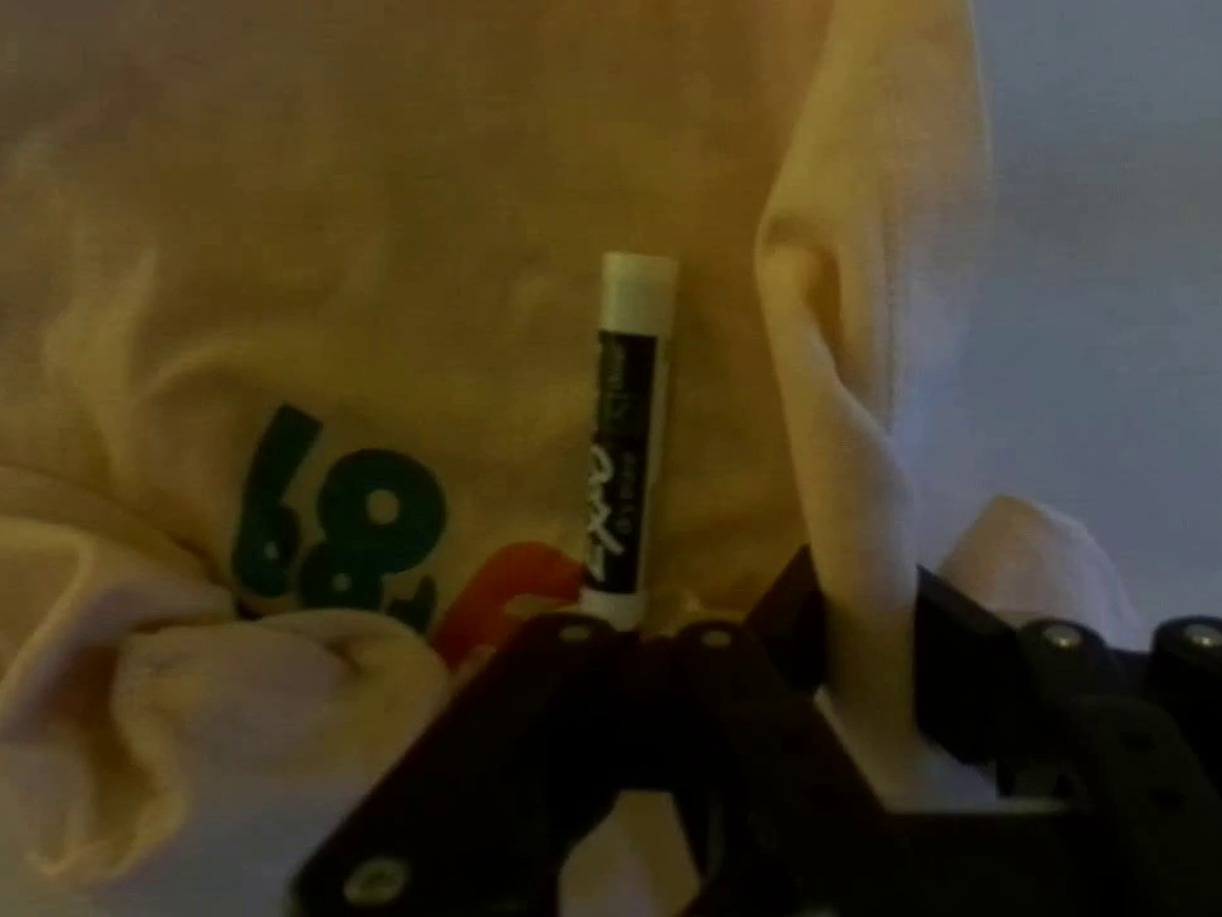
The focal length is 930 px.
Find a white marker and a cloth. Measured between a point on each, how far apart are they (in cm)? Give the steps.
White marker: at (626, 434), depth ≈ 22.8 cm
Cloth: at (364, 280), depth ≈ 23.4 cm
Difference across the image ≈ 7.6 cm
Depth difference = 23.4 − 22.8 = 0.6 cm
Total distance = √(difference across the image² + depth difference²) = √(7.6² + 0.6²) = 7.6 cm
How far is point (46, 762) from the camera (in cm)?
21.8
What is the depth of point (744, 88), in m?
0.223
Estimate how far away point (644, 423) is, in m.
0.228
